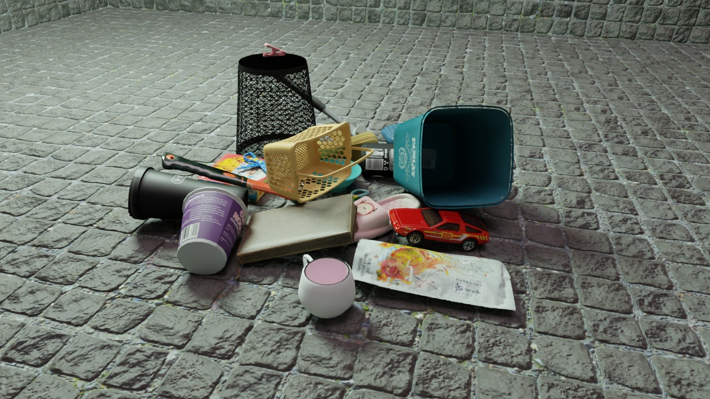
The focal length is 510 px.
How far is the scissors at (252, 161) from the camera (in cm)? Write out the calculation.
Opposite edges: (234, 170), (266, 169)
Physical size across the line of sight ≈ 7.6 cm
Apparent size = √((266 - 234)² + (170 - 169)²) = 32 px
Depth = focal length · physical size / apparent size = 510 · 7.6 / 32 = 121.1 cm
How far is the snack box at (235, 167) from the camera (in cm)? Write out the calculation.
Opposite edges: (199, 176), (257, 202)
Physical size across the line of sight ≈ 14.7 cm
Apparent size = √((257 - 199)² + (202 - 176)²) = 64 px
Depth = focal length · physical size / apparent size = 510 · 14.7 / 64 = 117.1 cm
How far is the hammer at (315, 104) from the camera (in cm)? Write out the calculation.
Opposite edges: (274, 77), (364, 132)
Physical size across the line of sight ≈ 28.6 cm
Apparent size = √((364 - 274)² + (132 - 77)²) = 105 px
Depth = focal length · physical size / apparent size = 510 · 28.6 / 105 = 138.9 cm
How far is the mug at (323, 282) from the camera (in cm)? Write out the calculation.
Opposite edges: (326, 257), (326, 318)
Physical size across the line of sight ≈ 9.8 cm
Apparent size = 318 - 257 = 61 px
Depth = focal length · physical size / apparent size = 510 · 9.8 / 61 = 81.9 cm
